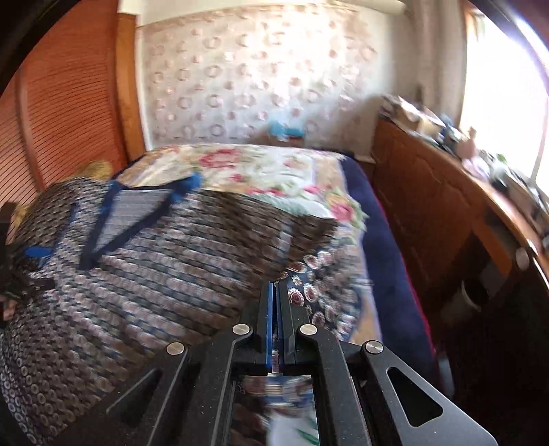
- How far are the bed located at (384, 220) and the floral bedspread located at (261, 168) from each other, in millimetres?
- Approximately 644 mm.
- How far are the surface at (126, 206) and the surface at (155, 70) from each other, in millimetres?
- Approximately 2004 mm.
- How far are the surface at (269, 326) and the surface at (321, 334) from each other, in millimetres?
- Approximately 21 mm.
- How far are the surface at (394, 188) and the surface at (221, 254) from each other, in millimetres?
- Approximately 1494 mm.
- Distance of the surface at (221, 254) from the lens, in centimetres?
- Maybe 24 cm.
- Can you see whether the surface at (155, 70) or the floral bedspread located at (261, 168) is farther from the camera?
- The surface at (155, 70) sits farther back.
